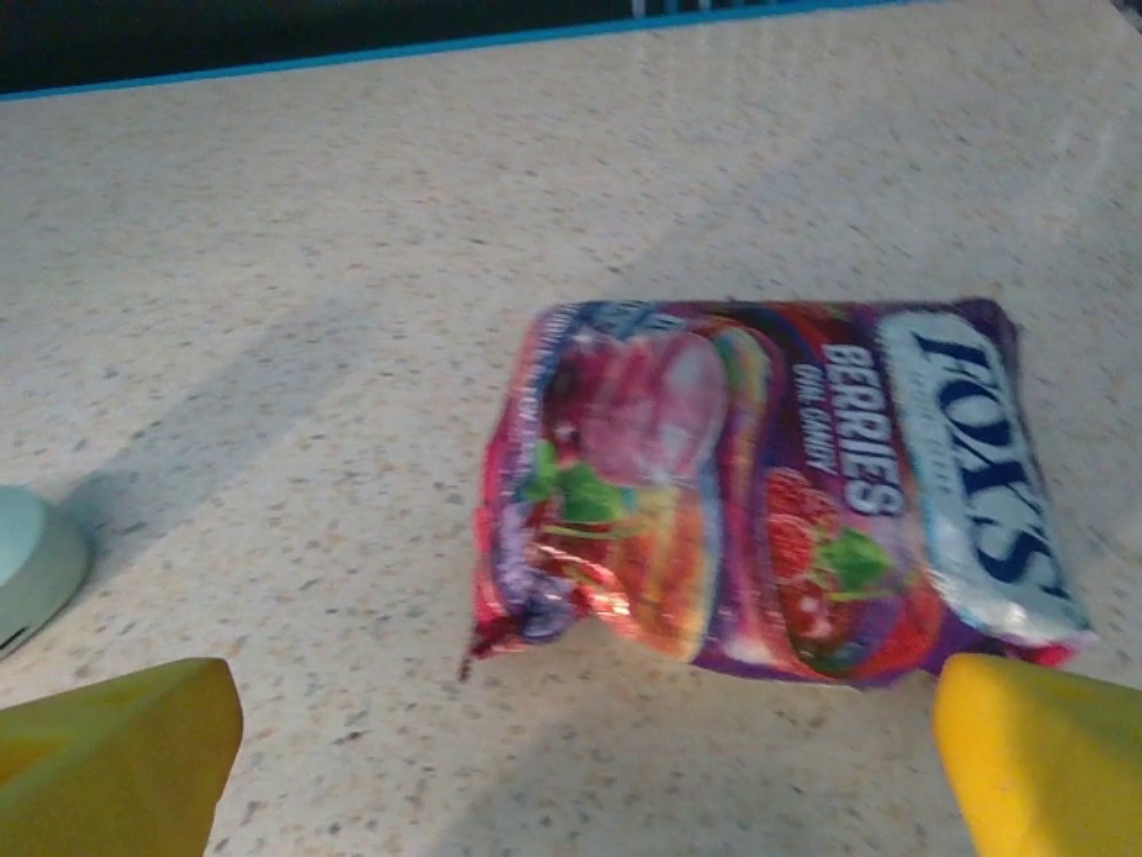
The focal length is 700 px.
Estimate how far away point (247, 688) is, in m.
0.182
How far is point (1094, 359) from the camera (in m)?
0.214
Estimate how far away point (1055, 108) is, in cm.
29.1
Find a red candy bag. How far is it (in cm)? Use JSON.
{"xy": [775, 490], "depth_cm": 14.5}
